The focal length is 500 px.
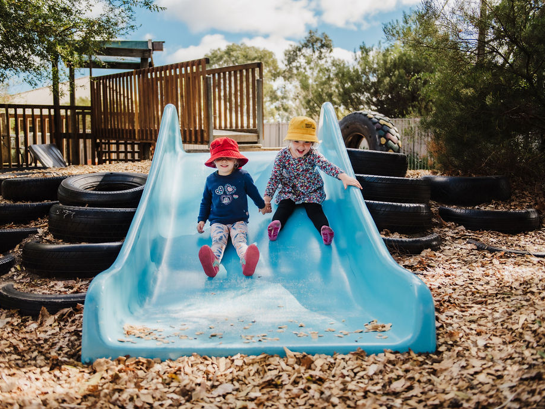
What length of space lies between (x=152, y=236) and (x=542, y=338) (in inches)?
112

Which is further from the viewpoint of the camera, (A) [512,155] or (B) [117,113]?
(B) [117,113]

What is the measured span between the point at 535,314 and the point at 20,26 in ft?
28.2

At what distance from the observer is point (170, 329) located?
3.08 m

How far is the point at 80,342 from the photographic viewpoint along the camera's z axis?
3.19 metres

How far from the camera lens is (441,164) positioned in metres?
7.66

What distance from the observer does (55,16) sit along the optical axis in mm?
8867

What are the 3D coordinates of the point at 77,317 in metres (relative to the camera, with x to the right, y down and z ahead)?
(-1.38, 0.80, 3.52)

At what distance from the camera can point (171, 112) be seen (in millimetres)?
6199

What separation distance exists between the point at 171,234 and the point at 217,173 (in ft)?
2.21

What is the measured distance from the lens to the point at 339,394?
249 cm

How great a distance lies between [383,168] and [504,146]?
6.57ft

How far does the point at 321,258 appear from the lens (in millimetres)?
4026

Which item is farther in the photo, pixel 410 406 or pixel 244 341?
pixel 244 341

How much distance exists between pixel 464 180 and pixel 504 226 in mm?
882

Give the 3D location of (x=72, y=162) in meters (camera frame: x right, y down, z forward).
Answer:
(-5.53, -1.17, 13.75)

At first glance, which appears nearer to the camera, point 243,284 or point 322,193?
point 243,284

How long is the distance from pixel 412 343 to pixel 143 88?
374 inches

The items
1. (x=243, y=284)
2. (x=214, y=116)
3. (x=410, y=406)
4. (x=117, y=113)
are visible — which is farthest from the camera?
(x=117, y=113)

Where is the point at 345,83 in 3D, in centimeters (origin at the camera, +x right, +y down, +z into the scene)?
(341, -569, 2366)

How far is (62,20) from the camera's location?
29.8ft

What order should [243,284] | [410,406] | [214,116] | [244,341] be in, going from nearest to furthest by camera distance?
[410,406], [244,341], [243,284], [214,116]

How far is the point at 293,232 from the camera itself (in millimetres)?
4380
